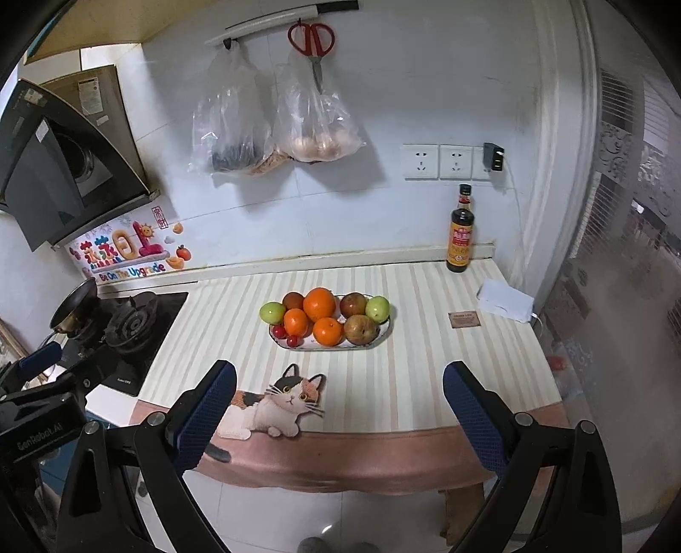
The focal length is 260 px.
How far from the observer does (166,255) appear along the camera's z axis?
793 millimetres

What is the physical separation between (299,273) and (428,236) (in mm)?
398

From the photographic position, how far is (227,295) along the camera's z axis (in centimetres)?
76.0

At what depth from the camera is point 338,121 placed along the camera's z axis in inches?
16.99

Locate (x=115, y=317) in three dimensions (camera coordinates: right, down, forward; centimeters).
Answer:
(-80.4, 10.1, 68.9)

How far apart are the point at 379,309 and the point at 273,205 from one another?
39.1 centimetres

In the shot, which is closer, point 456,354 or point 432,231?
point 456,354

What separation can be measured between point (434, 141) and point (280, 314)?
55.1 cm

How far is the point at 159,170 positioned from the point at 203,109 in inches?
12.15

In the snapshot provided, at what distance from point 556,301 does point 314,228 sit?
28.92 inches

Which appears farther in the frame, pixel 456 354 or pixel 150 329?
pixel 150 329

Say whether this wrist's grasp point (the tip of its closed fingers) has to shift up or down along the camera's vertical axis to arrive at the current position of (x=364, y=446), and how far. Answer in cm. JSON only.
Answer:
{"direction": "down", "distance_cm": 23.9}

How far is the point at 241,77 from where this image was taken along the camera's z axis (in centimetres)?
36.7

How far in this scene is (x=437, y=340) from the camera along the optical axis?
54.7 centimetres

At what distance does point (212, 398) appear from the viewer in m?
0.088

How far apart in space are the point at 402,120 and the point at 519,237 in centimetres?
44.3

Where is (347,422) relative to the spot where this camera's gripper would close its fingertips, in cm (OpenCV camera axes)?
(1.3, 20.8, 31.3)

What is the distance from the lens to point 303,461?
0.390 metres

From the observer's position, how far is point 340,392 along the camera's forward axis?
0.491 metres

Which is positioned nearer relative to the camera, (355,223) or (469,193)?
(469,193)

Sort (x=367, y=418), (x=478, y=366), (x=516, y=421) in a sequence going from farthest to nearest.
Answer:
1. (x=478, y=366)
2. (x=367, y=418)
3. (x=516, y=421)

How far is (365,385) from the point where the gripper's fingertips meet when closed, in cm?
40.2

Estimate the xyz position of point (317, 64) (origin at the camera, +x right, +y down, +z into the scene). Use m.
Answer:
(-0.044, -0.450, 0.383)

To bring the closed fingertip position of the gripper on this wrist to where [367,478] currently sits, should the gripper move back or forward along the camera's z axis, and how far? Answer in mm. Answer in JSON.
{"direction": "forward", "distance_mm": 234}

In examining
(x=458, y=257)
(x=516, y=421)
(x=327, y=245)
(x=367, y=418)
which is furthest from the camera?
(x=327, y=245)

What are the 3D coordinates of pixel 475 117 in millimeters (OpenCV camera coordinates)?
(325, -411, 467)

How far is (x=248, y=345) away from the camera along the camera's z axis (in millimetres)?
608
